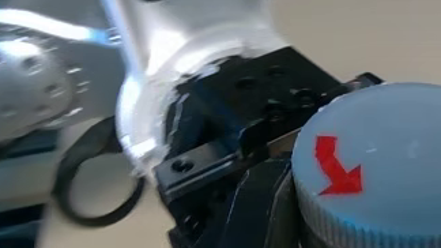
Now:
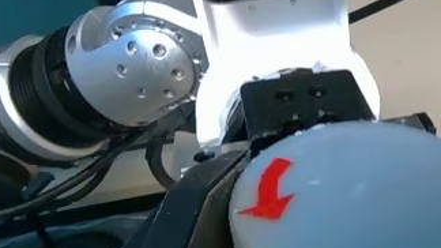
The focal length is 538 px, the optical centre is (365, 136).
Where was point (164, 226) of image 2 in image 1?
on the gripper
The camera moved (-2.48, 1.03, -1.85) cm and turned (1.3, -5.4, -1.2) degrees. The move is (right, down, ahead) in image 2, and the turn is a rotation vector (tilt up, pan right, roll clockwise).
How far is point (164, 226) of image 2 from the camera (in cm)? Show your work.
Same point in image 1: it moves with the camera, so can't triangulate
Depth by eye ≈ 9.2 cm
